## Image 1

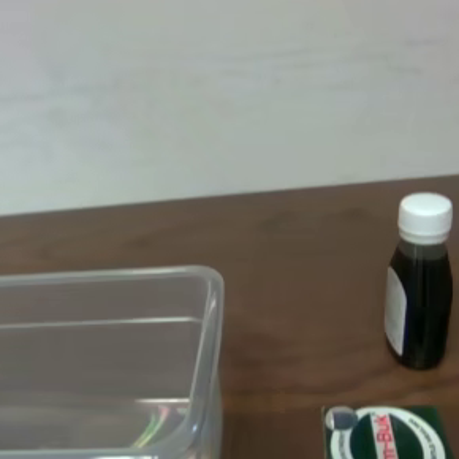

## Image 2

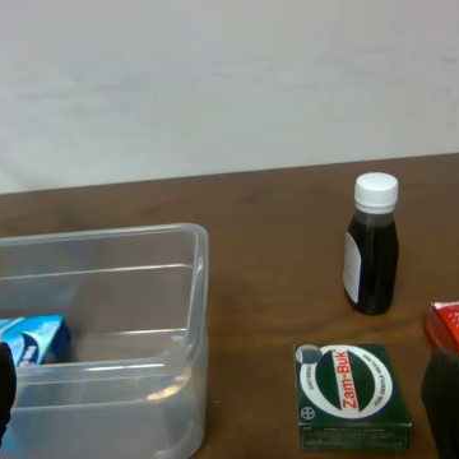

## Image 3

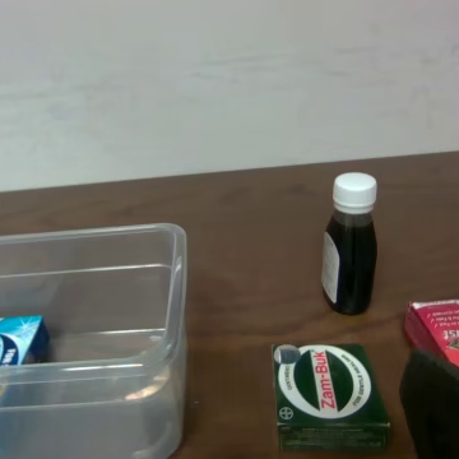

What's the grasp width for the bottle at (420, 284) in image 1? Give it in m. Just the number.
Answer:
0.038
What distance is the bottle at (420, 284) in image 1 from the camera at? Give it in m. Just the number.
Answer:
0.308
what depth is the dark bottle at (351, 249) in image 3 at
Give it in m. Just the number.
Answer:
0.308
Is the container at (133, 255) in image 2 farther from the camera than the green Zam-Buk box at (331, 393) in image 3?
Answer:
yes
